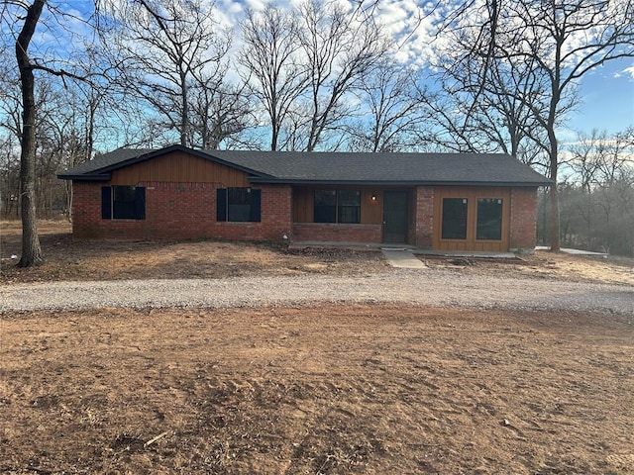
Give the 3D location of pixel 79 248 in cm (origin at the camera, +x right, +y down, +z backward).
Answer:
(-753, 36, -1288)

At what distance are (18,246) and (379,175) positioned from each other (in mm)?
12550

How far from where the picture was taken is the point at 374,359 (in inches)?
159

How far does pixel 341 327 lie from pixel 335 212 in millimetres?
10844

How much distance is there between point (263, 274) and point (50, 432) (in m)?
6.50

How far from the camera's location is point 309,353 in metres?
4.20

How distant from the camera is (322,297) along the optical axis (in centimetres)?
693

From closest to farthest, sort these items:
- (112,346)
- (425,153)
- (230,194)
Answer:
(112,346)
(230,194)
(425,153)

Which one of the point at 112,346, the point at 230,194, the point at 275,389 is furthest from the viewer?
the point at 230,194

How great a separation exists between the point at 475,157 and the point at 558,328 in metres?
13.4

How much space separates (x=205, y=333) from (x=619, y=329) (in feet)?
17.5

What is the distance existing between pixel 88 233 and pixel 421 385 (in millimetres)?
15056

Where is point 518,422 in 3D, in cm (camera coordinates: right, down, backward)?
(144, 132, -290)

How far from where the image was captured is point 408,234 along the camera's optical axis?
15.8m

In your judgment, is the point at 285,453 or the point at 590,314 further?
the point at 590,314

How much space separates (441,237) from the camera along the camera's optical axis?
14617 millimetres

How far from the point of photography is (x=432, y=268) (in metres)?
10.5

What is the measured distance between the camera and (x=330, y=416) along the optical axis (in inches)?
116

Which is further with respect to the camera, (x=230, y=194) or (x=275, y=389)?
(x=230, y=194)

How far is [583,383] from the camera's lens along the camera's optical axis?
3549 millimetres

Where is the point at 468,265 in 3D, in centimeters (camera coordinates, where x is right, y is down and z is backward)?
(422, 79, -1133)

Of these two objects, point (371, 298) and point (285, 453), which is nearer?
point (285, 453)

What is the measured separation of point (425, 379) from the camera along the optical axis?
3590 mm
